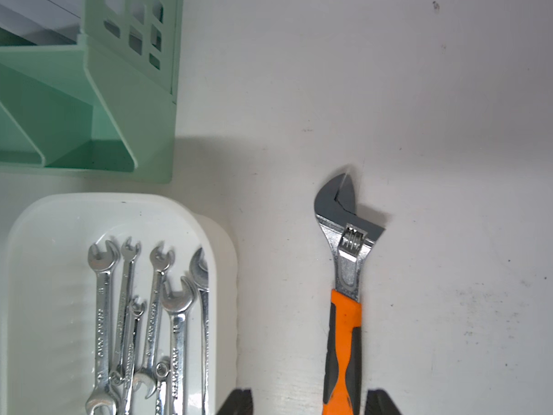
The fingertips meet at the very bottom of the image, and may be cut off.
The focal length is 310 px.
I need the distance between the fingertips and the orange handle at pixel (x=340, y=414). Round it.
15 centimeters.
The distance from the gripper fingertips to the wrench at pixel (x=104, y=261) is what? Round it.
25 centimeters.
